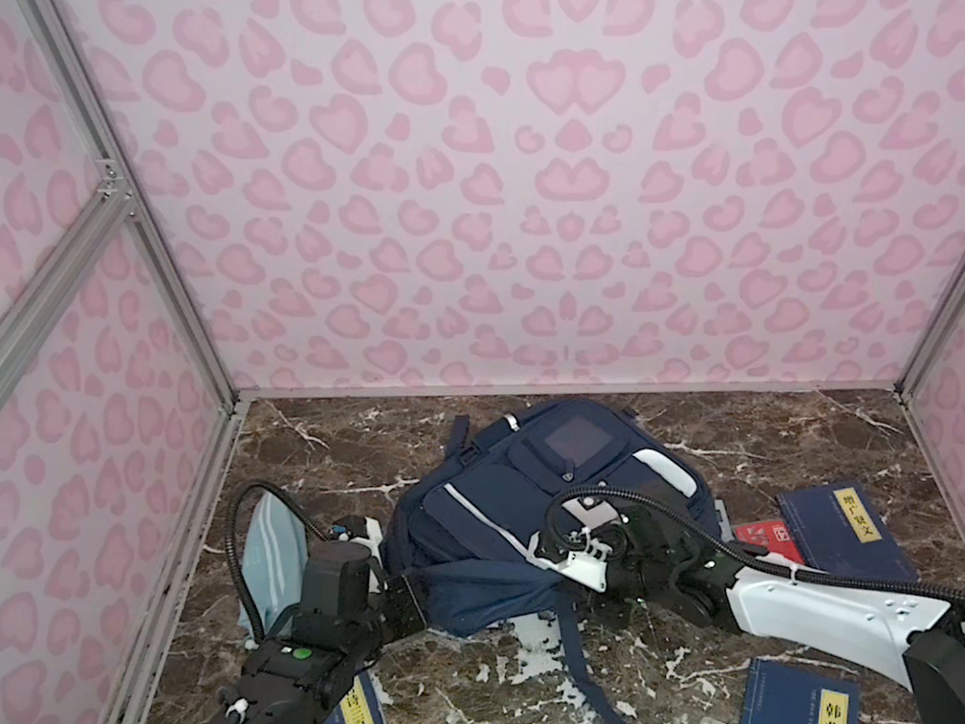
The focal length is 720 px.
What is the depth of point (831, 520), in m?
1.048
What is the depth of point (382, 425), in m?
1.184
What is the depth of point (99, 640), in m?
0.935
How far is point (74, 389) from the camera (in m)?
0.885
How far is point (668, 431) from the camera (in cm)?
117.8
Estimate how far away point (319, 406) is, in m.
1.229
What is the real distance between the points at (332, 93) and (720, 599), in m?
0.758
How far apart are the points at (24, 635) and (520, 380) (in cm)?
78.6
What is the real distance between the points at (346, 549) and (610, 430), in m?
0.528
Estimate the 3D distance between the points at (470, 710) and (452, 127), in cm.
74.4
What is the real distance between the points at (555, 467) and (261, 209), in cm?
55.6
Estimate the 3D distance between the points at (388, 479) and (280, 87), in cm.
55.1
